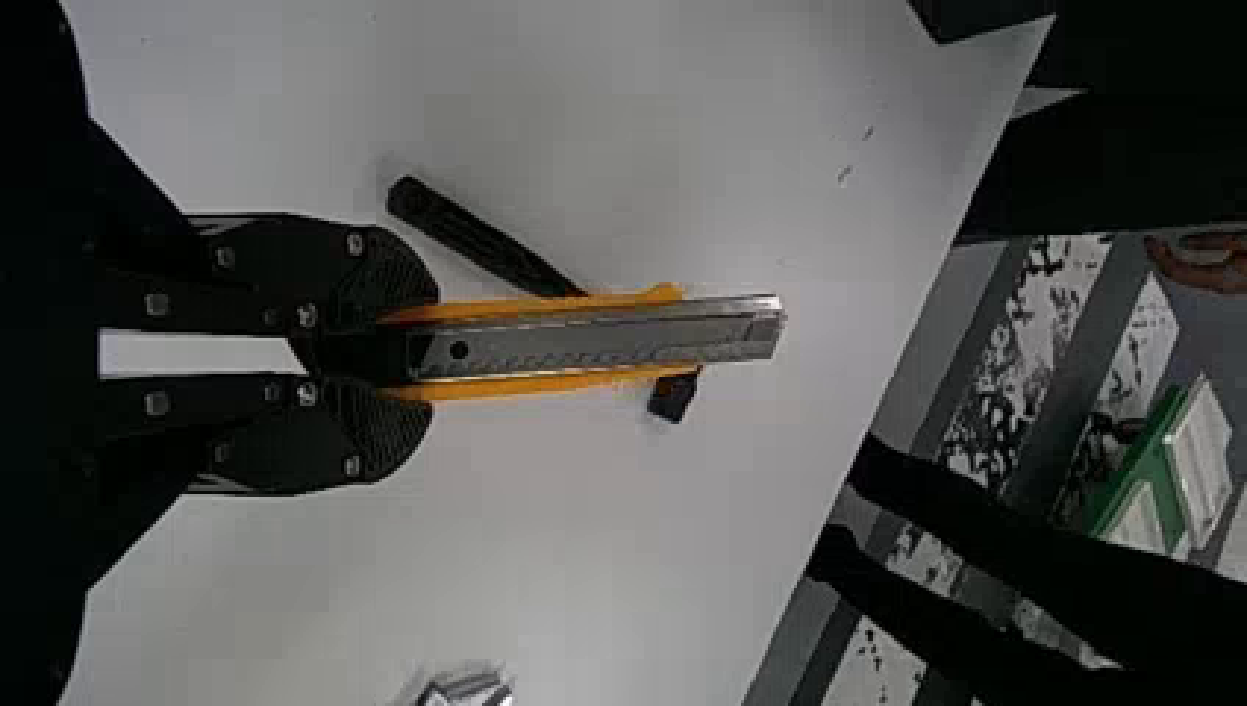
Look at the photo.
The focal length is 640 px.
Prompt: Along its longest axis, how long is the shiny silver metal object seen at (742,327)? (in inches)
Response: Probably 4.5 in.

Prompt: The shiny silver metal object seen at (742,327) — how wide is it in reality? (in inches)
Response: Around 0.7 in, I'd say.

